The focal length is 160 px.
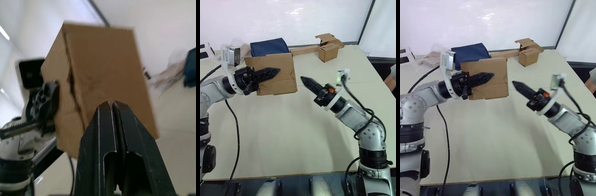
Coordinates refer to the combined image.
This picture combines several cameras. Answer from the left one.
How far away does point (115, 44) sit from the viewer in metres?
0.124

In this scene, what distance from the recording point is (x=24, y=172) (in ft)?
0.945

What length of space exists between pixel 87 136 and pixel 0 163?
28.1cm

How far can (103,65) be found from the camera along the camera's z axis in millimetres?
117

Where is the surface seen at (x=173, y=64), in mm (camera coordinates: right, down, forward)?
(340, -150, 707)

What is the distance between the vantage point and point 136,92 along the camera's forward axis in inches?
5.12

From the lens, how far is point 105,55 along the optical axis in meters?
0.118

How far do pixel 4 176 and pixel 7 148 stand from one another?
0.049 meters

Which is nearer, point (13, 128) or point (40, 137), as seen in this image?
point (13, 128)

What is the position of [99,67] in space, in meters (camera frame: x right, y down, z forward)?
(0.001, -0.022, 0.116)

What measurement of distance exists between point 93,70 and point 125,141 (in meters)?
0.064

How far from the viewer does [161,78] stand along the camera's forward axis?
2.276 ft

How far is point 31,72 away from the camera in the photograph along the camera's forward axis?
23.0 cm

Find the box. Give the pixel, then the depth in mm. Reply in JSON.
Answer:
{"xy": [101, 69], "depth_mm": 116}

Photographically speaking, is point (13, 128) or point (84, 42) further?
point (13, 128)

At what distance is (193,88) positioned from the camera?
0.487 m

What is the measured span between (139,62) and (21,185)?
11.63 inches

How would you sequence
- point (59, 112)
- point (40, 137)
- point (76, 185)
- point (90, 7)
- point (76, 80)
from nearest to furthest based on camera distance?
point (76, 185) < point (76, 80) < point (59, 112) < point (40, 137) < point (90, 7)
